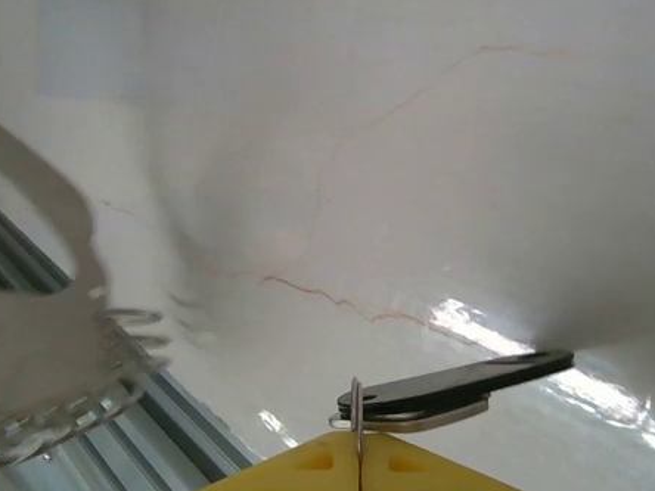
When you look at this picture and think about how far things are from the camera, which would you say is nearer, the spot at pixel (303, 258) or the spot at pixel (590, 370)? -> The spot at pixel (590, 370)
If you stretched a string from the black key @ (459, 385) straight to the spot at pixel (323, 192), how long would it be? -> 8.1 cm
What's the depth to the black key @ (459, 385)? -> 10.2 cm
